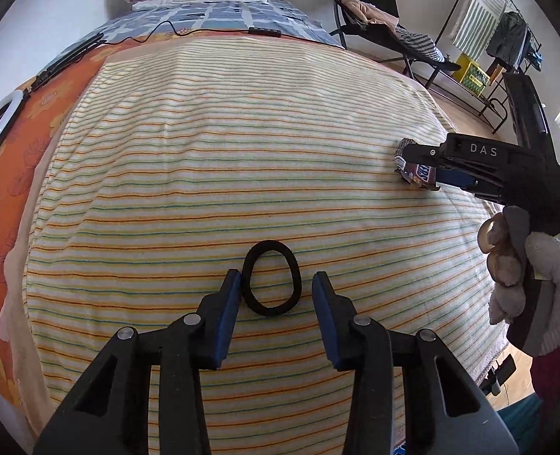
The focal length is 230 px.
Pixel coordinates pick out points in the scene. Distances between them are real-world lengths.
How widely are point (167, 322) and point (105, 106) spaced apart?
0.728ft

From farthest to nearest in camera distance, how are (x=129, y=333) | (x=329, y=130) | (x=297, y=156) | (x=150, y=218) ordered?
1. (x=329, y=130)
2. (x=297, y=156)
3. (x=150, y=218)
4. (x=129, y=333)

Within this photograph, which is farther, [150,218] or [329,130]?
[329,130]

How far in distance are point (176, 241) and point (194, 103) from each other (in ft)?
0.444

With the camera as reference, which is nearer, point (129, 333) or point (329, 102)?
point (129, 333)

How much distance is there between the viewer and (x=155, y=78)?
7.27 inches

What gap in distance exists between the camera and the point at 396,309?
137 mm

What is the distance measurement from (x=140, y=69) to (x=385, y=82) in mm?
378

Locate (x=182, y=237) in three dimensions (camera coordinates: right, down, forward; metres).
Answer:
(-0.058, 0.007, 0.126)

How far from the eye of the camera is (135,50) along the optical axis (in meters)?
0.222

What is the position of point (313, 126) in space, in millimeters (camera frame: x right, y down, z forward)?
(32, -93, 194)

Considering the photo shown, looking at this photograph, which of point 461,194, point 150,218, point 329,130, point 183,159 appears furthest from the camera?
point 461,194

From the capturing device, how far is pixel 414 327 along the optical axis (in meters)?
0.134

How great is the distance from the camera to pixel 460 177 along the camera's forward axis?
17.8 centimetres

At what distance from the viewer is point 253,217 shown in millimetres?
142

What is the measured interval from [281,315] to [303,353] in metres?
0.027

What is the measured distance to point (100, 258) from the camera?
0.347 feet

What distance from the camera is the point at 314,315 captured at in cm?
12.5

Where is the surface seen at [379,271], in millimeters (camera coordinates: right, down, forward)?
(70, 31, 145)

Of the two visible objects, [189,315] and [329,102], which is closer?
[189,315]

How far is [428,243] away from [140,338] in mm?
209

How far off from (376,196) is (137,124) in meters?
0.215

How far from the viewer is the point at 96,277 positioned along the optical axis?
10.1 centimetres
